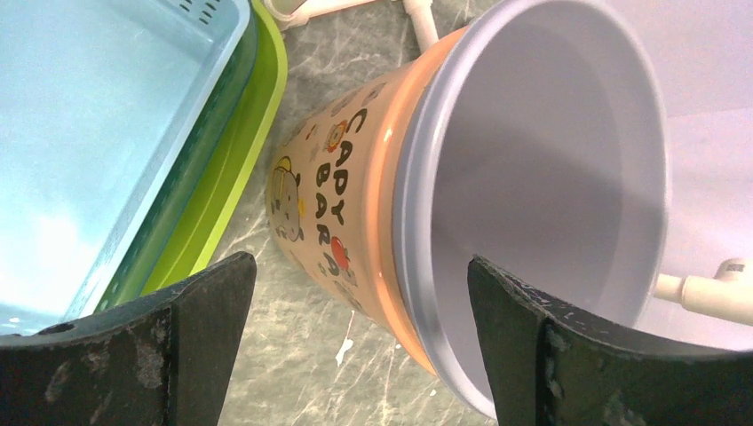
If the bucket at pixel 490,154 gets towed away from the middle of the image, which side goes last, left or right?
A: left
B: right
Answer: A
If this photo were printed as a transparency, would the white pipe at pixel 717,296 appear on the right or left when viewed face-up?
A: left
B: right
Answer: B
